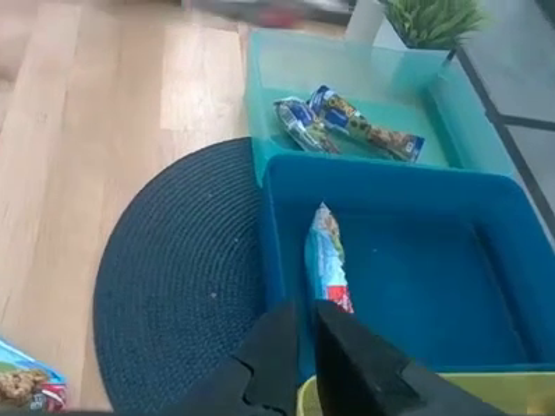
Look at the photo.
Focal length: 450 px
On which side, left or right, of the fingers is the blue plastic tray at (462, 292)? right
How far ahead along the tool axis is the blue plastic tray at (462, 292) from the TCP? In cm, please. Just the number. 30.5
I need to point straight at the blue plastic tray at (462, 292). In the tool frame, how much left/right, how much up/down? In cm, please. 19.1 right; 14.1 down
